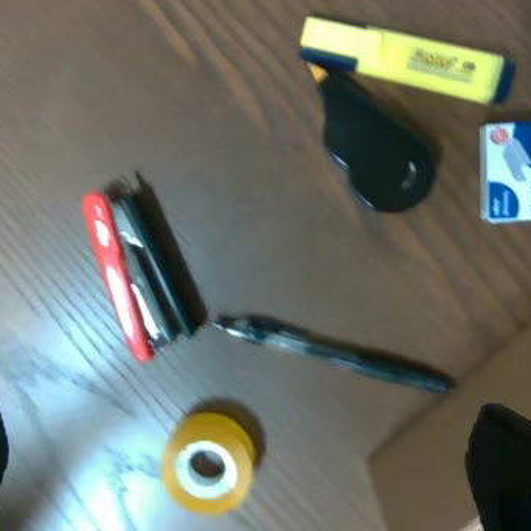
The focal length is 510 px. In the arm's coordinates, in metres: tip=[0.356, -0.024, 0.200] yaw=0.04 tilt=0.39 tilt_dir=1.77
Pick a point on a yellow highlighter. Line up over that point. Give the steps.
Yellow highlighter: at (443, 67)
Spot straight below the gripper: (254, 283)
Error right in the picture ≈ 0.101 m
Error up in the picture ≈ 0.121 m
Picture right, in the arm's axes = (cos(yaw), sin(yaw)) = (cos(0.04), sin(0.04)) = (0.999, 0.040)
Picture up, in the arm's axes = (-sin(yaw), cos(yaw)) = (-0.040, 0.999)
Move = error right * picture right + error up * picture up = 0.101 * (0.999, 0.040) + 0.121 * (-0.040, 0.999) = (0.096, 0.125) m
Goal = tip + move = (0.356, -0.024) + (0.096, 0.125) = (0.452, 0.101) m
Length of the move = sqrt(0.096^2 + 0.125^2) = 0.158 m
Already lined up (within 0.02 m)? 0.158 >= 0.02, so no
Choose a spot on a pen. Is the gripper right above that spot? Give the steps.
Pen: at (256, 329)
Spot straight below the gripper: (254, 283)
Error right in the picture ≈ 0.002 m
Error up in the picture ≈ -0.027 m
Picture right, in the arm's axes = (cos(yaw), sin(yaw)) = (cos(0.04), sin(0.04)) = (0.999, 0.040)
Picture up, in the arm's axes = (-sin(yaw), cos(yaw)) = (-0.040, 0.999)
Move = error right * picture right + error up * picture up = 0.002 * (0.999, 0.040) + (-0.027) * (-0.040, 0.999) = (0.003, -0.027) m
Goal = tip + move = (0.356, -0.024) + (0.003, -0.027) = (0.359, -0.051) m
Length of the move = sqrt(0.003^2 + (-0.027)^2) = 0.027 m
Lined up (within 0.02 m)? 0.027 >= 0.02, so no
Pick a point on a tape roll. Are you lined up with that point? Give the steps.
Tape roll: at (208, 455)
Spot straight below the gripper: (254, 283)
Error right in the picture ≈ -0.027 m
Error up in the picture ≈ -0.110 m
Picture right, in the arm's axes = (cos(yaw), sin(yaw)) = (cos(0.04), sin(0.04)) = (0.999, 0.040)
Picture up, in the arm's axes = (-sin(yaw), cos(yaw)) = (-0.040, 0.999)
Move = error right * picture right + error up * picture up = -0.027 * (0.999, 0.040) + (-0.110) * (-0.040, 0.999) = (-0.023, -0.111) m
Goal = tip + move = (0.356, -0.024) + (-0.023, -0.111) = (0.333, -0.135) m
Length of the move = sqrt((-0.023)^2 + (-0.111)^2) = 0.113 m
Lined up (within 0.02 m)? 0.113 >= 0.02, so no
